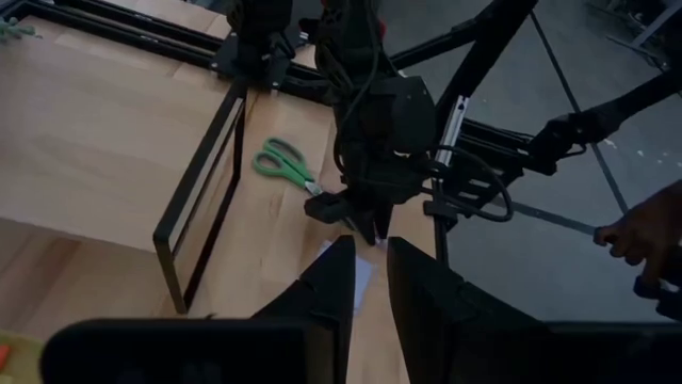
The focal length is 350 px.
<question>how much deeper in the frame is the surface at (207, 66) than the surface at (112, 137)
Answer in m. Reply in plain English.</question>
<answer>Around 0.300m deeper.</answer>
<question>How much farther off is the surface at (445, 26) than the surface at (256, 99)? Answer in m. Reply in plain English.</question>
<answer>That's about 2.407m.</answer>
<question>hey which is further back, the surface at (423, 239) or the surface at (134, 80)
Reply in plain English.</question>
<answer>The surface at (423, 239) is deeper.</answer>
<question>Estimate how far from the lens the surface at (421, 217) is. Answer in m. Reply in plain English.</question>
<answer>Its depth is about 0.562m.</answer>
